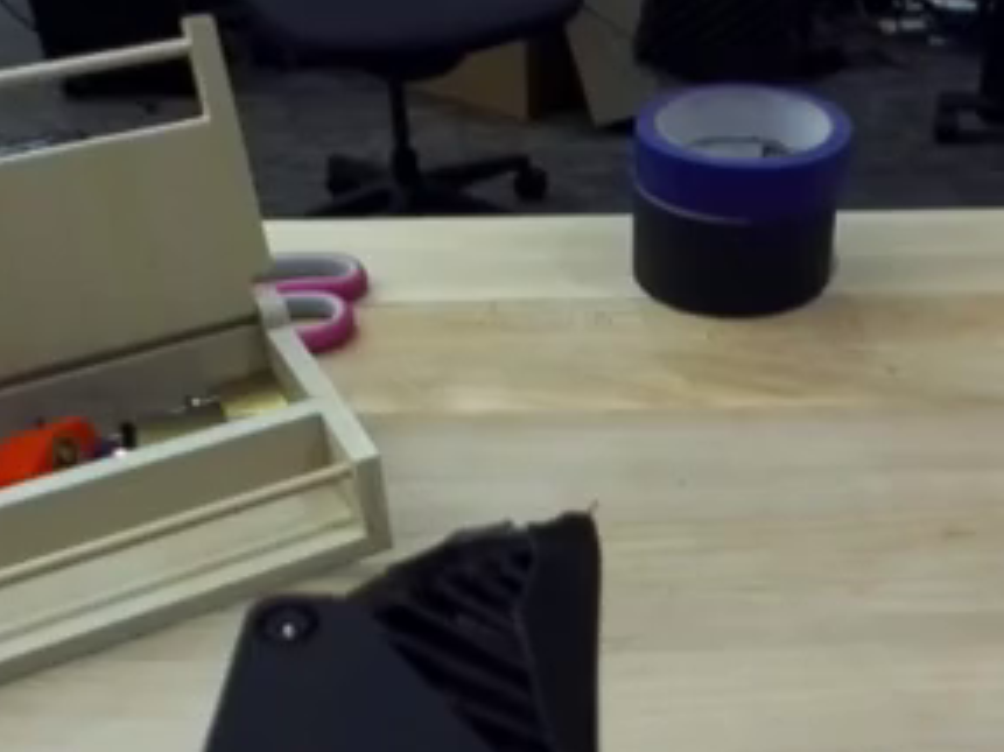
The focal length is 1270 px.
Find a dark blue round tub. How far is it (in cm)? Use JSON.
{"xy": [739, 194], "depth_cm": 54.1}
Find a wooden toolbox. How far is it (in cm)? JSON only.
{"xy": [19, 421], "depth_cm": 46.9}
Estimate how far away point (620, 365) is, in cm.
54.9
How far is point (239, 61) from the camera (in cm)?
323.6
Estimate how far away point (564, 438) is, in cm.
50.6
